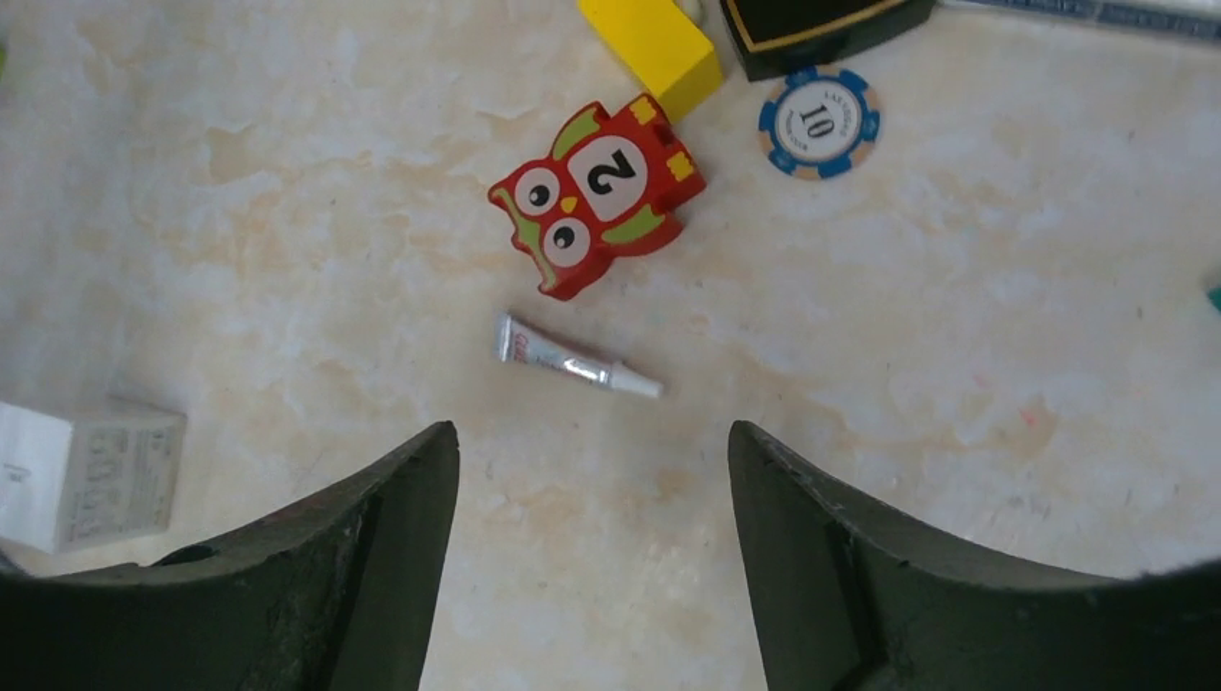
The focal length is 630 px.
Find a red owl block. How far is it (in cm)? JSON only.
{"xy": [591, 200], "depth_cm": 22.0}
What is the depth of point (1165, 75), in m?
0.186
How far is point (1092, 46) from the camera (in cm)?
19.2
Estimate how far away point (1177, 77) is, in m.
0.185
